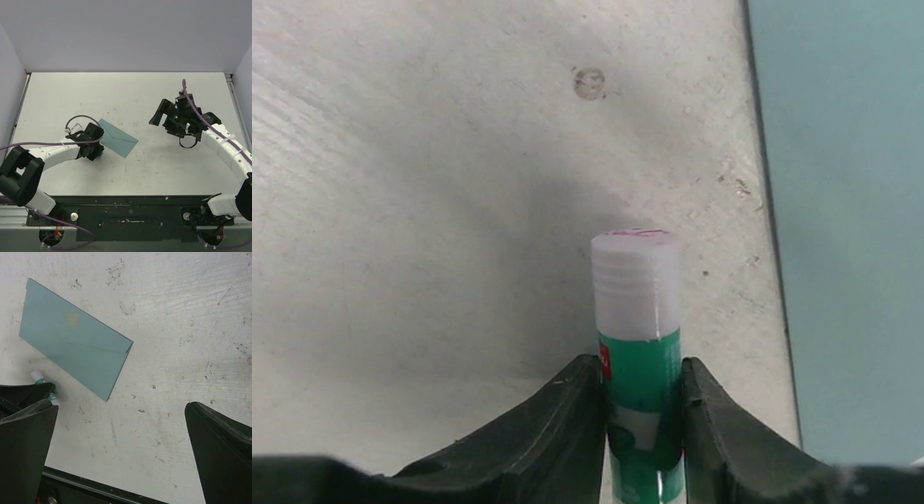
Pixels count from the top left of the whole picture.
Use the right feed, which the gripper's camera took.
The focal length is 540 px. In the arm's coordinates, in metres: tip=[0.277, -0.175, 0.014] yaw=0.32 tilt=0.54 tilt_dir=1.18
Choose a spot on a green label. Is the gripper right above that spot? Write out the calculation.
Green label: pixel (637, 361)
Where the gripper would land: (638, 367)
Gap right in the picture ≈ -0.008 m
Gap up in the picture ≈ 0.016 m
Picture right, in the arm's axes = (cos(yaw), sin(yaw)) = (cos(0.32), sin(0.32)) = (0.949, 0.315)
Picture up, in the arm's axes = (-sin(yaw), cos(yaw)) = (-0.315, 0.949)
Move = gap right × picture right + gap up × picture up = -0.008 × (0.949, 0.315) + 0.016 × (-0.315, 0.949) = (-0.013, 0.013) m
Target = tip + move = (0.277, -0.175) + (-0.013, 0.013) = (0.264, -0.162) m
Length of the move = √((-0.013)² + 0.013²) = 0.018 m
Lined up (within 0.02 m)? 0.018 < 0.02, so yes
